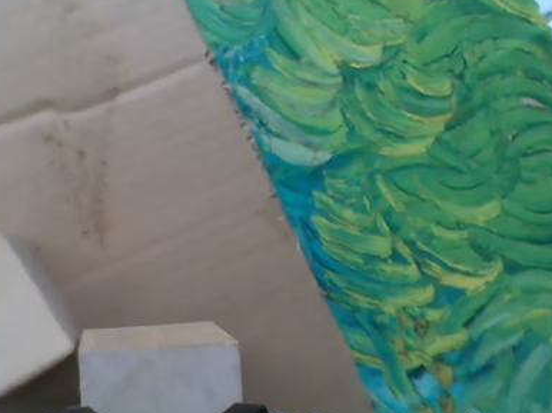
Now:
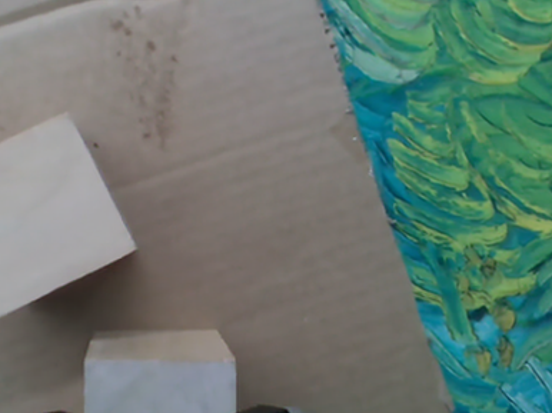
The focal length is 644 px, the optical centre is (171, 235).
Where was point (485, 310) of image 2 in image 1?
[423, 368]
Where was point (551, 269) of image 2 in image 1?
[481, 323]
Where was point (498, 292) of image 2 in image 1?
[433, 349]
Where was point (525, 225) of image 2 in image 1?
[451, 283]
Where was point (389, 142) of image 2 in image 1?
[313, 218]
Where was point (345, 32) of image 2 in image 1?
[260, 123]
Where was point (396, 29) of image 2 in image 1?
[307, 116]
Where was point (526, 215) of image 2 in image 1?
[451, 274]
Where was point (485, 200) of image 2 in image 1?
[410, 264]
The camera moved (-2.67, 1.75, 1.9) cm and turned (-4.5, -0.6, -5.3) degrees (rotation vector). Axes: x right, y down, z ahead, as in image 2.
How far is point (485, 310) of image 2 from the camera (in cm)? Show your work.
Same point in image 1: (423, 368)
Lens distortion: small
Without the rotation = (423, 368) rotated by (4.5, 0.6, 5.3) degrees = (416, 339)
Disparity in x = 416 − 485 = -69 px
Pixels from centre = 416 − 171 = 245 px
Depth = (focal length × move right − pixels from centre × move ahead) / disparity = (644 × (-2.67) − 245 × 1.9) / (-69) = (-1719.48 − 465.5) / (-69) = -2184.98 / (-69) = 31.7 cm
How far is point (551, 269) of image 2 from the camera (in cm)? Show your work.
Same point in image 1: (481, 323)
Lens distortion: small
Without the rotation = (481, 323) rotated by (4.5, 0.6, 5.3) degrees = (479, 301)
Disparity in x = 479 − 551 = -72 px
Pixels from centre = 479 − 171 = 308 px
Depth = (focal length × move right − pixels from centre × move ahead) / disparity = (644 × (-2.67) − 308 × 1.9) / (-72) = (-1719.48 − 585.2) / (-72) = -2304.68 / (-72) = 32.0 cm
